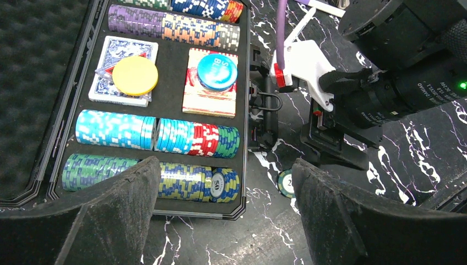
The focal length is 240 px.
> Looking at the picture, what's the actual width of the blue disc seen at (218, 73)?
The estimated width of the blue disc seen at (218, 73) is 4.8 centimetres.
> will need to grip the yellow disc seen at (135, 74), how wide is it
A gripper closing on the yellow disc seen at (135, 74) needs an opening of about 5.0 centimetres.
